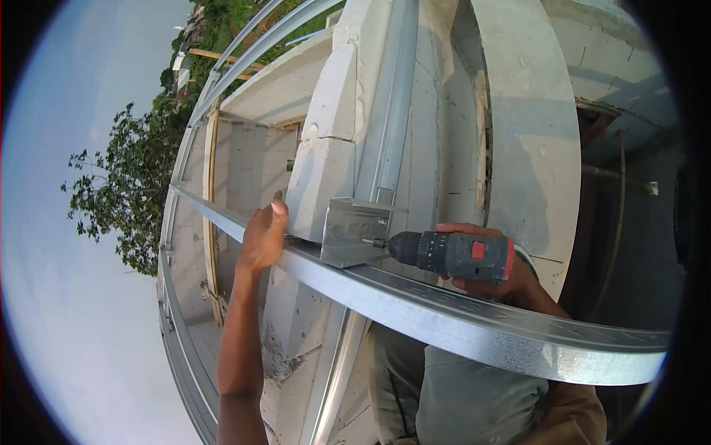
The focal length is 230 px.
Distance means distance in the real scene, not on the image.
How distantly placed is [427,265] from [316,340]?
0.237 m

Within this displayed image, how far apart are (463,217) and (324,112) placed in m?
0.916

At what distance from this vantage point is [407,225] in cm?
52.4

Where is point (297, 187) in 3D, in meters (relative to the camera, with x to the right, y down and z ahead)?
(-0.072, -0.043, 0.340)

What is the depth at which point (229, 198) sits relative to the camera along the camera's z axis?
9.115ft

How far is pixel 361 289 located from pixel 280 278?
170mm

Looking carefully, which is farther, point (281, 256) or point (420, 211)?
point (420, 211)

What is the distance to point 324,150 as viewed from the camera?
0.316 meters

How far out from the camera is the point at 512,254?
0.187m

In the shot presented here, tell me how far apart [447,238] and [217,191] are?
9.914ft

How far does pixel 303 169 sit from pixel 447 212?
23.02 inches

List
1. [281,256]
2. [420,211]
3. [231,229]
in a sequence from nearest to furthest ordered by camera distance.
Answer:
[281,256]
[231,229]
[420,211]

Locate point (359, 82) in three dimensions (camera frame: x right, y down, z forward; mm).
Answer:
(23, -227, 339)

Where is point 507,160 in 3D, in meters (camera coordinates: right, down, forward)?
(0.391, -0.133, 0.433)

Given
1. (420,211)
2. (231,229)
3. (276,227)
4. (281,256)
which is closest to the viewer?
(276,227)

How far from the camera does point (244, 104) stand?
6.511ft

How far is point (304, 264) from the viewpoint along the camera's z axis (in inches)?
10.78

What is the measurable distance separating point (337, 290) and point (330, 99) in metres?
0.285

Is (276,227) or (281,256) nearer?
(276,227)

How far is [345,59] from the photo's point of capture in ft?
1.074

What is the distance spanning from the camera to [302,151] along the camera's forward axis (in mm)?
348

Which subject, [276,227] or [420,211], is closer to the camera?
[276,227]

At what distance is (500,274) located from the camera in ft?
0.621
